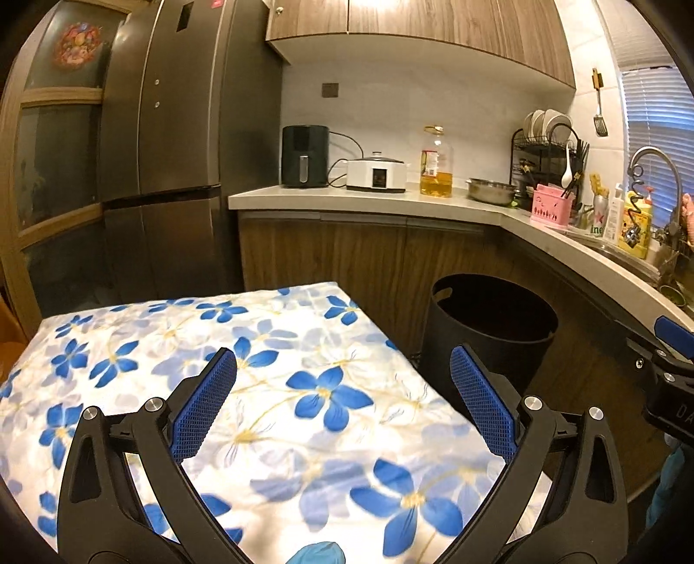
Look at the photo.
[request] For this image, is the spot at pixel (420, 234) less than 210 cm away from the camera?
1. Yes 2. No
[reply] 1
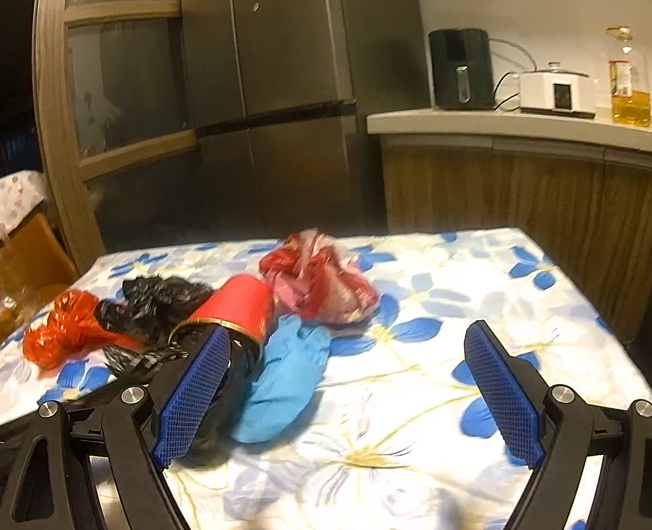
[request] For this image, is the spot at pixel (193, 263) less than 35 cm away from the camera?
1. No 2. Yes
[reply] 1
